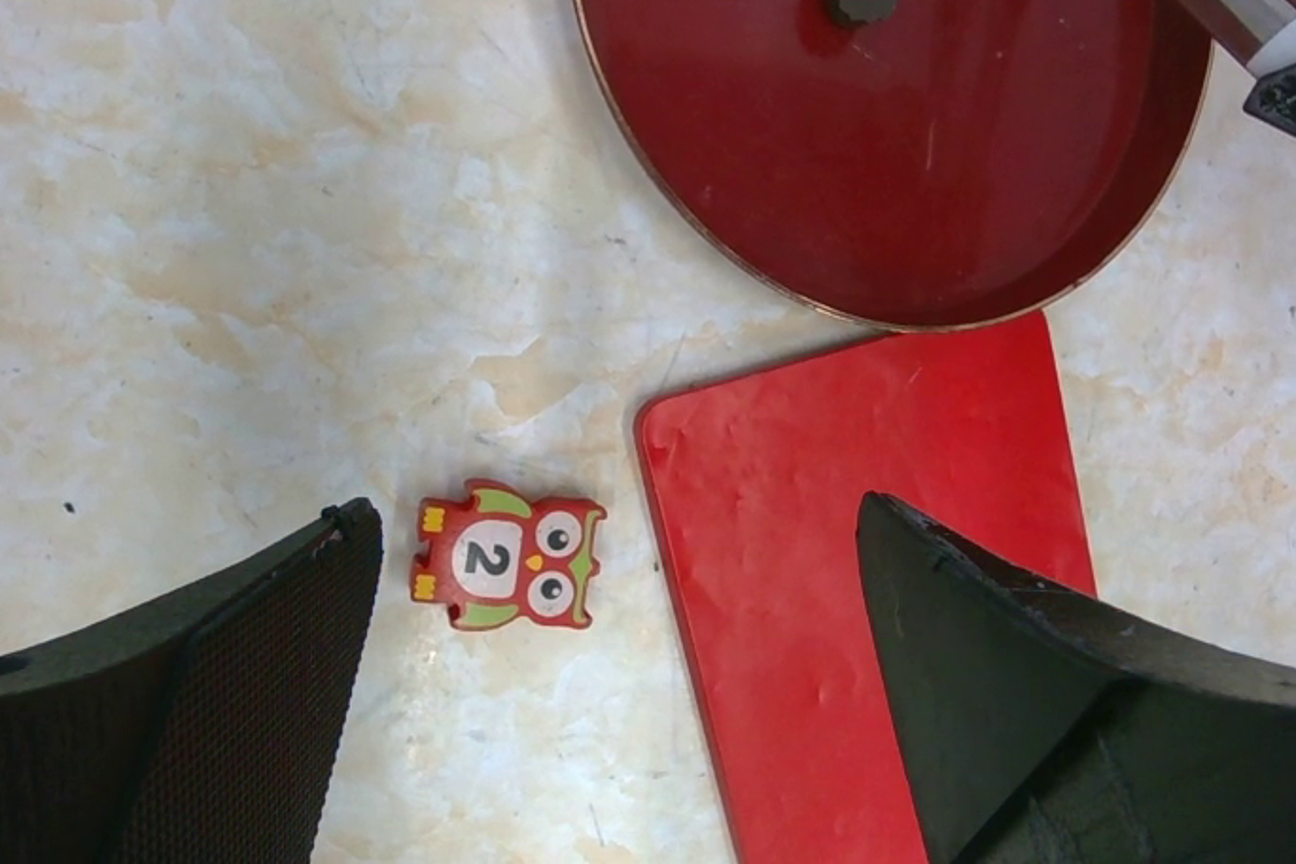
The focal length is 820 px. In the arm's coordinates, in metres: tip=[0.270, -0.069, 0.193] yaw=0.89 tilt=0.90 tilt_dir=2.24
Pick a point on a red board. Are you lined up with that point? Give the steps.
Red board: at (914, 414)
Going straight down, the gripper lands at: (500, 461)
Error right in the image: about 0.181 m
Error up in the image: about 0.018 m
Image right, in the arm's axes = (cos(yaw), sin(yaw)) = (cos(0.89), sin(0.89)) = (0.629, 0.777)
Image up, in the arm's axes = (-sin(yaw), cos(yaw)) = (-0.777, 0.629)
Move = error right * image right + error up * image up = 0.181 * (0.629, 0.777) + 0.018 * (-0.777, 0.629) = (0.100, 0.152) m
Target = tip + move = (0.270, -0.069) + (0.100, 0.152) = (0.370, 0.083) m
Distance to move = sqrt(0.100^2 + 0.152^2) = 0.182 m
Lined up (within 0.02 m)? 0.182 >= 0.02, so no
